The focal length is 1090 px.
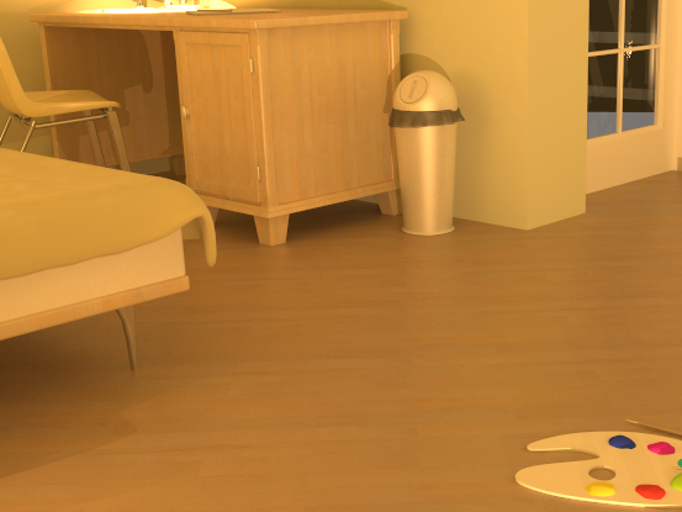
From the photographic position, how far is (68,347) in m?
2.70

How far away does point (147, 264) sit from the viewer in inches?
95.8

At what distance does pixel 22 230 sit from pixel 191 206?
36 centimetres

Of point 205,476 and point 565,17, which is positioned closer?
point 205,476

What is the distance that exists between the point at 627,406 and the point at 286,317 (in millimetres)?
999

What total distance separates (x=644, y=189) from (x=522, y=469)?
258 cm

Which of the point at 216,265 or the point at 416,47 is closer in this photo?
the point at 216,265

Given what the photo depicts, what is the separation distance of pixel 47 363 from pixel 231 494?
87 centimetres

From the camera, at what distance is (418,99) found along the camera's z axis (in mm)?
3539

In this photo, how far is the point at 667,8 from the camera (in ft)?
14.4

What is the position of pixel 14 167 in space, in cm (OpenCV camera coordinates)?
(-77, -21, 268)

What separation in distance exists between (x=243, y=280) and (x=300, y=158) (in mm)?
608

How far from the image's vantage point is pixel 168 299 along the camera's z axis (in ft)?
10.0

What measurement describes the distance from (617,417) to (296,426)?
63 cm

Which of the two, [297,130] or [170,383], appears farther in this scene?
[297,130]

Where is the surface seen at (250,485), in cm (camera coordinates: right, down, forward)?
(-16, 40, 192)

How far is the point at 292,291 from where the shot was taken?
121 inches

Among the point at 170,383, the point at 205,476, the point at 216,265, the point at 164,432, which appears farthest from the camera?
the point at 216,265

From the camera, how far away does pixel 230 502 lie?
73.3 inches

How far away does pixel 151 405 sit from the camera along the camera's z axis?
2309 mm

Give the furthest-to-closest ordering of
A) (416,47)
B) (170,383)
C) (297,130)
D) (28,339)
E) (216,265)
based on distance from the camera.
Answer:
1. (416,47)
2. (297,130)
3. (216,265)
4. (28,339)
5. (170,383)

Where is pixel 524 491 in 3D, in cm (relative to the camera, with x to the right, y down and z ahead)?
(31, 40, 184)

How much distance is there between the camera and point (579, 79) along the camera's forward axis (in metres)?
3.73
